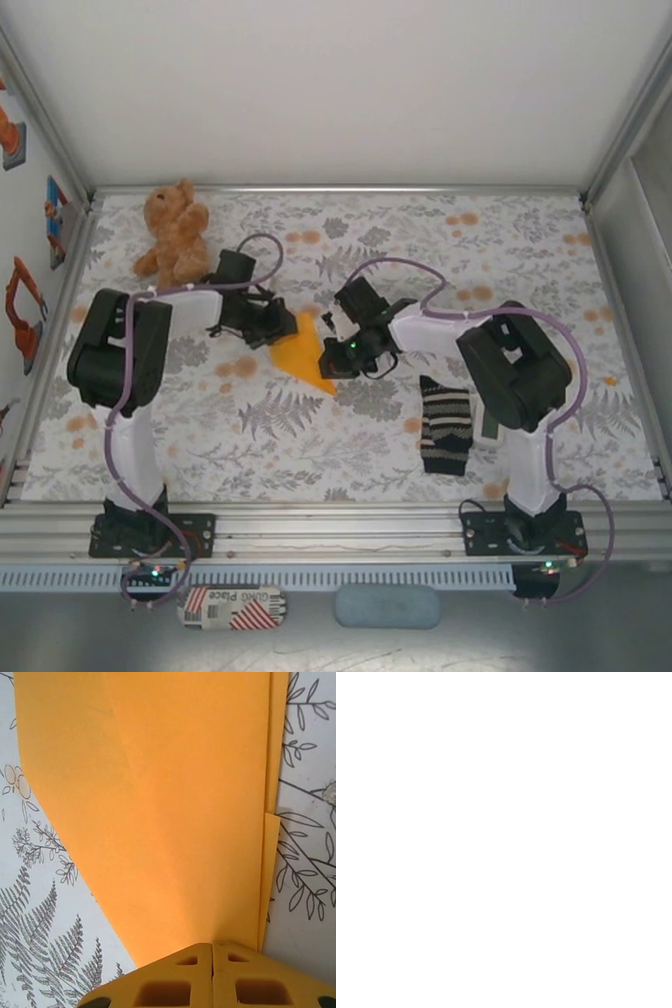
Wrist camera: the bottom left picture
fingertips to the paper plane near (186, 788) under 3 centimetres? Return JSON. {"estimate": false}
